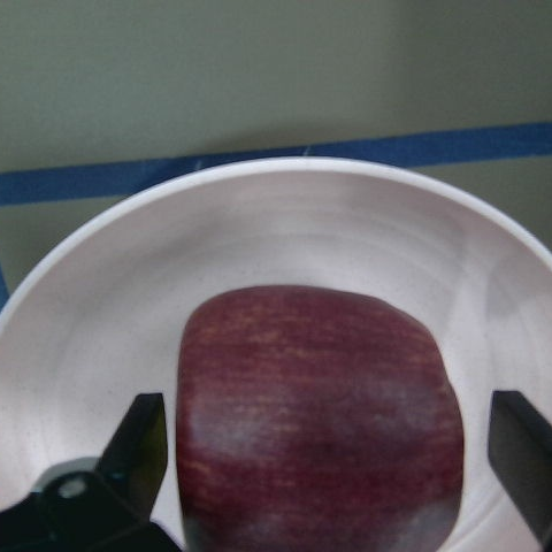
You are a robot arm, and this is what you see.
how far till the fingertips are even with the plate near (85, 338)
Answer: About 11 millimeters along the axis.
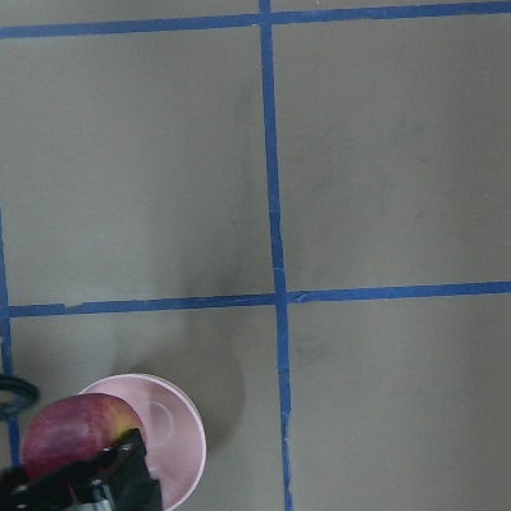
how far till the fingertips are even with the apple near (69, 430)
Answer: About 226 millimeters along the axis.
